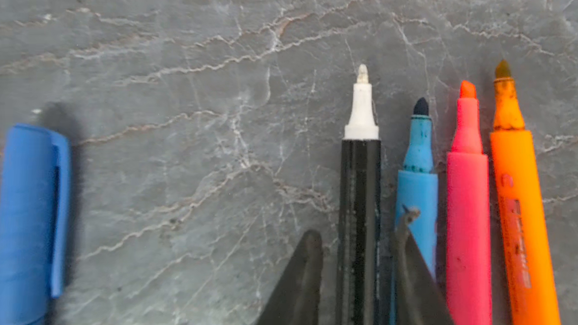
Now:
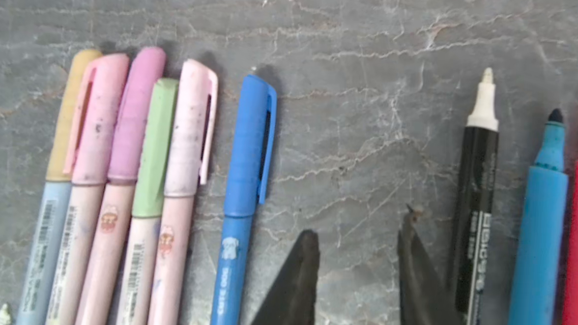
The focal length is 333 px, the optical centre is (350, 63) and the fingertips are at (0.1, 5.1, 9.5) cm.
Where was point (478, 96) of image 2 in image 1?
[354, 101]
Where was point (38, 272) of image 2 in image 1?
out of view
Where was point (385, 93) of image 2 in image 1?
[224, 113]
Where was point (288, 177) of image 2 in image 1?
[98, 249]
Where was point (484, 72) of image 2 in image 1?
[358, 70]
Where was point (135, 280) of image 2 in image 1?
out of view
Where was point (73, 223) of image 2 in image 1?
out of view
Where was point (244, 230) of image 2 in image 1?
out of view
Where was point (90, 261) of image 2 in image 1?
out of view
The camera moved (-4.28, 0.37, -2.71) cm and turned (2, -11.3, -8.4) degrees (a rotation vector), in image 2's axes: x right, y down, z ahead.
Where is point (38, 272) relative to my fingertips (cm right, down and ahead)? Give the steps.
In image 1: out of view, so can't triangulate
Estimated depth ≈ 14.5 cm
Right of the camera ≈ -13.7 cm
Down from the camera ≈ 8.5 cm
From the fingertips = (right, down, depth) - fingertips = (-13.7, 8.5, 14.5) - (0.1, 5.1, 9.5) = (-13.8, 3.4, 5.0) cm
Between the fingers? no
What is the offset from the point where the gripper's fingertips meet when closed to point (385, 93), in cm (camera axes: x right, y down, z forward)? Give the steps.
In image 1: (224, 113)
Lens distortion: small
With the camera's turn undone = (224, 113) rotated by (-2, 11.3, 8.4) degrees = (288, 109)
Disparity in x = 288 - 385 = -97 px
Pixels from centre = 288 - 350 = -62 px
Depth = (focal length × move right - pixels from centre × move ahead) / disparity = (333 × (-4.28) - (-62) × (-2.71)) / (-97) = (-1425.24 - 168.02) / (-97) = -1593.26 / (-97) = 16.4 cm
Right of the camera = (x - centre x) × depth / focal length = (385 - 350) × 16.4 / 333 = 1.7 cm
Down from the camera = (y - centre y) × depth / focal length = (93 - 63) × 16.4 / 333 = 1.5 cm
From the fingertips = (right, down, depth) - fingertips = (1.7, 1.5, 16.4) - (0.1, 5.1, 9.5) = (1.6, -3.6, 6.9) cm
Between the fingers? no
